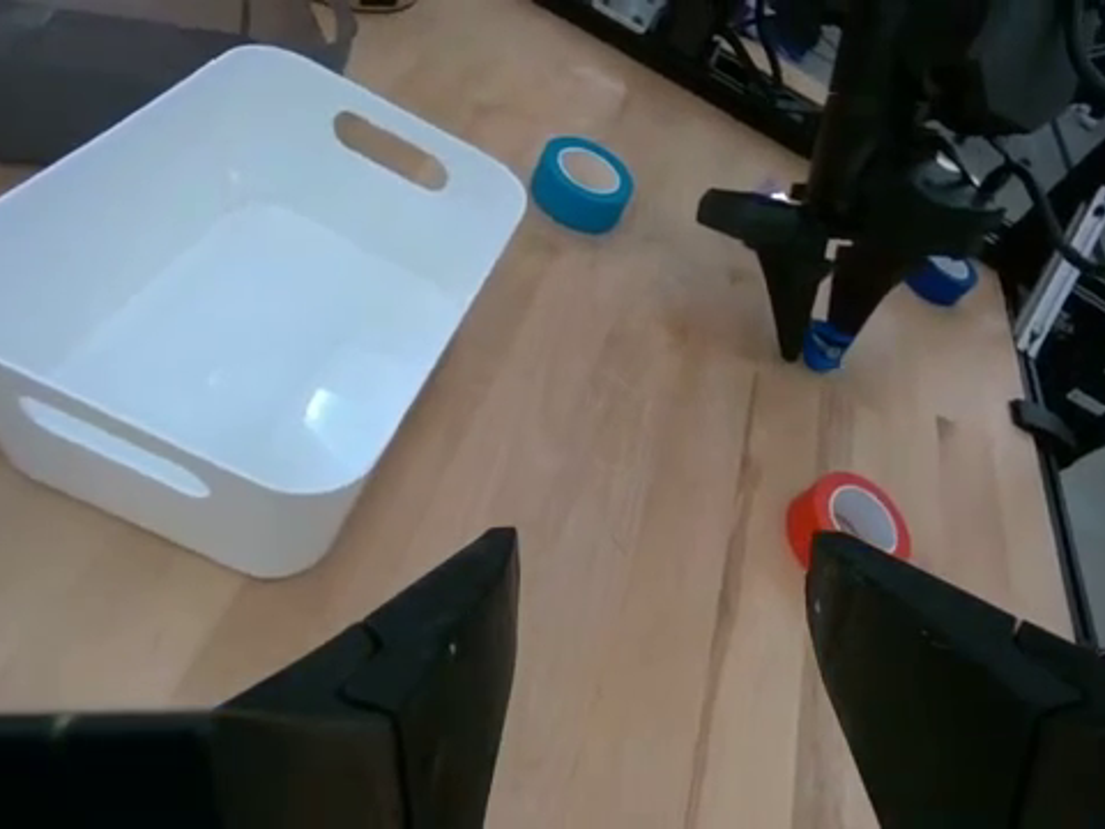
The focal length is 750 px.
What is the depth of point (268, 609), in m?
0.268
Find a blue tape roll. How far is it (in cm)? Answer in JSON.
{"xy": [585, 208], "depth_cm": 45.5}
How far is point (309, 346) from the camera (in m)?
0.335
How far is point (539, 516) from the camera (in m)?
0.336
